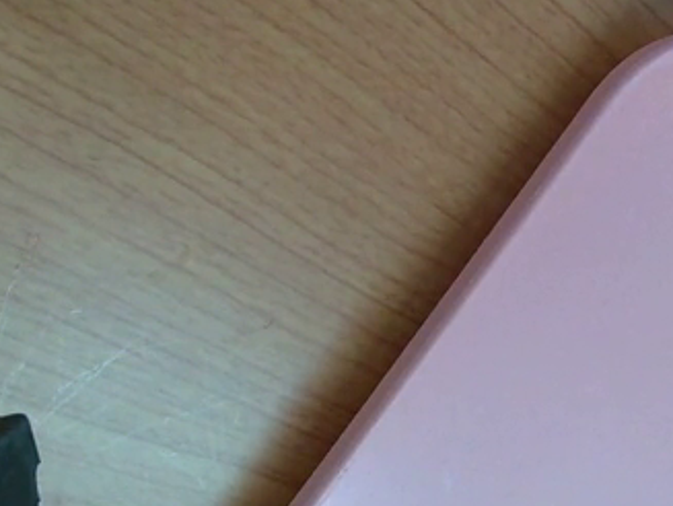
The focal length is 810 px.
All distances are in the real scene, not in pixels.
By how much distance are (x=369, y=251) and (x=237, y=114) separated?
4.6cm

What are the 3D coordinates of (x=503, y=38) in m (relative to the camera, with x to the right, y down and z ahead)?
(0.038, -0.048, 0.175)

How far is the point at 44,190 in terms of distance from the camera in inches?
6.23

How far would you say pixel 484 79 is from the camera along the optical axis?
0.585 feet

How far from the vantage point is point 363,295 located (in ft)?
0.631

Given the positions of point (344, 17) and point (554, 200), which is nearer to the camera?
point (344, 17)

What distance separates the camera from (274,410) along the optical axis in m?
0.198

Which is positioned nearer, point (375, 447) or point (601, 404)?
point (375, 447)

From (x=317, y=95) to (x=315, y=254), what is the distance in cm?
3.7

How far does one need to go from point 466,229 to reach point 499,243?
0.010 meters

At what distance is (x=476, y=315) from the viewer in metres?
0.202

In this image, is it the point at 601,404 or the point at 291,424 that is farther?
the point at 601,404

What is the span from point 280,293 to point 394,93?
0.051 metres

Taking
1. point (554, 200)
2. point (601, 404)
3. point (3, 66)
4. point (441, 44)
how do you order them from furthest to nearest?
point (601, 404) → point (554, 200) → point (441, 44) → point (3, 66)

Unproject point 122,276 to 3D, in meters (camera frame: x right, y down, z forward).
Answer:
(-0.044, 0.005, 0.171)

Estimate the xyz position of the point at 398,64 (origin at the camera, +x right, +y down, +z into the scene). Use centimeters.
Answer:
(1.3, -4.1, 17.0)

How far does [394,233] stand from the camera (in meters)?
0.188

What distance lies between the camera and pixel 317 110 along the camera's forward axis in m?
0.169

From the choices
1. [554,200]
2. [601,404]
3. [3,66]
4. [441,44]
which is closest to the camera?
[3,66]

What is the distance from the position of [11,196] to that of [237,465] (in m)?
0.085

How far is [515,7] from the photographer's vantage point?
17.3cm

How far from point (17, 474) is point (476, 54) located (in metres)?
0.124

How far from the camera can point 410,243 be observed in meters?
0.190
